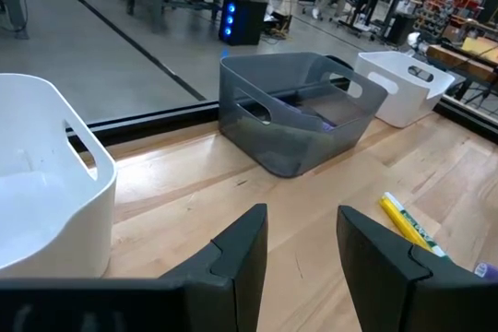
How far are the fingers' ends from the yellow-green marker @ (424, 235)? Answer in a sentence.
Measured at the fingertips, my distance to the yellow-green marker @ (424, 235) is 23.5 centimeters.

